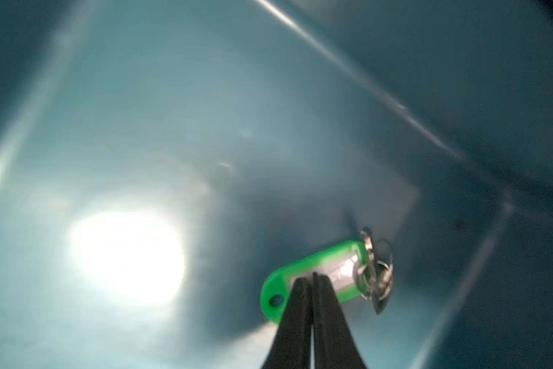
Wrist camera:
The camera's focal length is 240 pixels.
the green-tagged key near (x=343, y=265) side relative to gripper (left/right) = Right
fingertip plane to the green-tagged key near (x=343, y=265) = 1.3 cm
